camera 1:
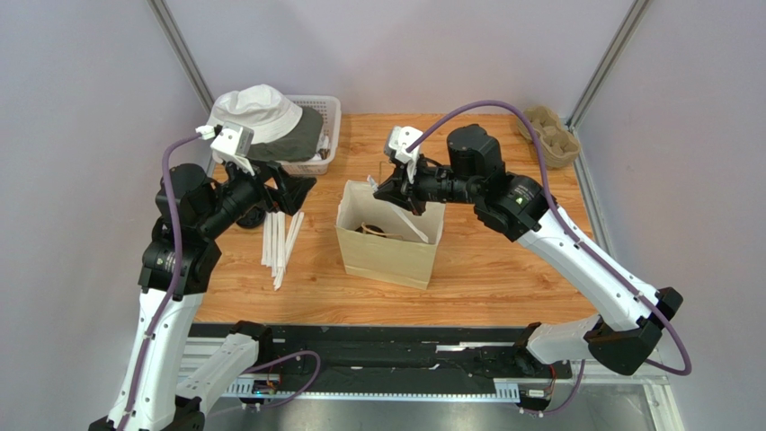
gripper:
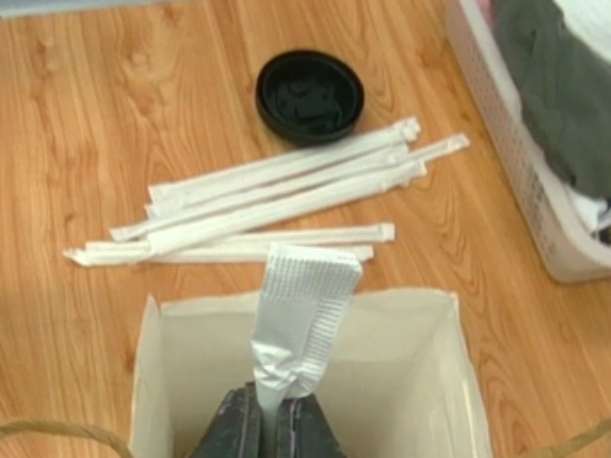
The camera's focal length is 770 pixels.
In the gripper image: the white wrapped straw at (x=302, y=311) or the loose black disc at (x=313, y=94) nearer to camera The white wrapped straw.
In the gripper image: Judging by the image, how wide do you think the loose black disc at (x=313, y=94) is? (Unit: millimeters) ~91 mm.
